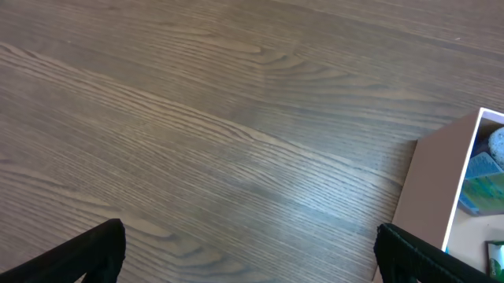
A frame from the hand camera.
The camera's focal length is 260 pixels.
- Quick one: fingertip distance to the box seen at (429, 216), in metres? Number only.
= 0.213
